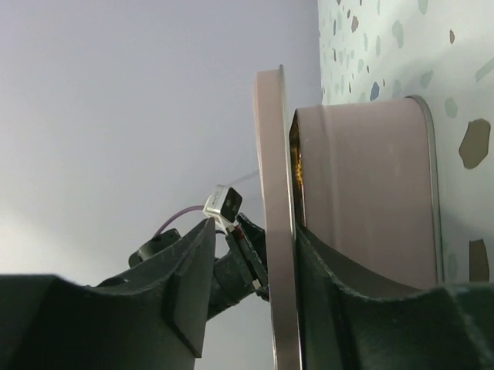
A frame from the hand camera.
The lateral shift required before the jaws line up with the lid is 1.0 centimetres to the right.
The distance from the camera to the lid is 11.6 centimetres.
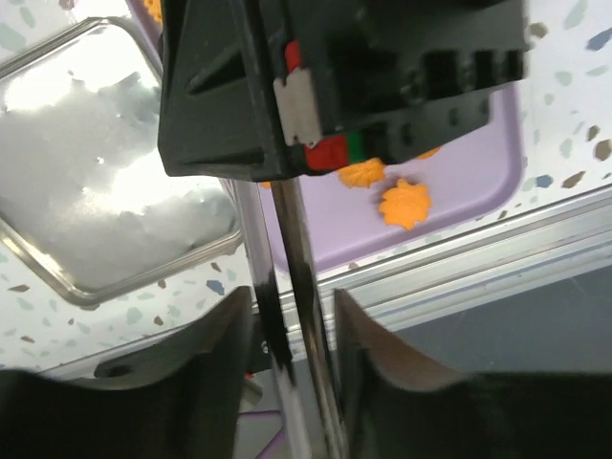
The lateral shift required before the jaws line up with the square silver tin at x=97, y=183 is 15.8 centimetres to the left.
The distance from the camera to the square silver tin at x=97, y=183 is 28.7 centimetres.
